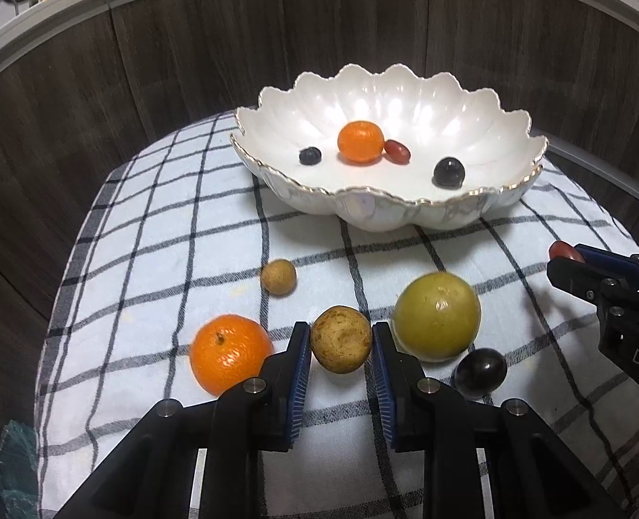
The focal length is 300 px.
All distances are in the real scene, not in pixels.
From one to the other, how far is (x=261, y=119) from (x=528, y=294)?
0.283m

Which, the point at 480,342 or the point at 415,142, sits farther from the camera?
the point at 415,142

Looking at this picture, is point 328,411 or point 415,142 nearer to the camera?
point 328,411

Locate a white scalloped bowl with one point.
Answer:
(487,121)

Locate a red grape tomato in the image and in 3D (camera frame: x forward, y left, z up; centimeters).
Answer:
(565,250), at (12.8, -14.4, 0.5)

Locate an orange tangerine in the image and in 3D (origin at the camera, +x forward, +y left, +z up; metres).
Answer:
[228,354], at (0.132, 0.044, -0.045)

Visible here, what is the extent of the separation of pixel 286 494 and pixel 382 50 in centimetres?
73.1

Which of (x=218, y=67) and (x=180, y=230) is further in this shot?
(x=218, y=67)

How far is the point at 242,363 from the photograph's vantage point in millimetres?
132

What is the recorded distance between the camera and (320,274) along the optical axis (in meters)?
0.201

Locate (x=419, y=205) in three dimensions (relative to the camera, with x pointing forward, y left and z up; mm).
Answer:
(154, -55, 30)

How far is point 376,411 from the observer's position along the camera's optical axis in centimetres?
13.6

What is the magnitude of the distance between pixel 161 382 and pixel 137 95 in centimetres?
52.7

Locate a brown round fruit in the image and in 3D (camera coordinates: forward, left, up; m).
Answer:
(340, 338), at (0.107, -0.007, -0.030)

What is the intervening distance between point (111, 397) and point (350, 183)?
0.254 m

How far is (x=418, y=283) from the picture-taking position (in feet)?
0.464

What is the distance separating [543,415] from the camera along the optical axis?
11.3 cm

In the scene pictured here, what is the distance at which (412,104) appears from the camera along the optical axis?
0.318 meters

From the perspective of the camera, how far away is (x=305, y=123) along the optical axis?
312mm

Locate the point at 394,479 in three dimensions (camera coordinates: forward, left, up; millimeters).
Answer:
(110, -34, -107)

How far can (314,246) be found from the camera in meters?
0.219

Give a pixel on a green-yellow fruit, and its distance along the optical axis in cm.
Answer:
(437,314), 12.8 cm

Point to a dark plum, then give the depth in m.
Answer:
(481, 372), 0.122 m
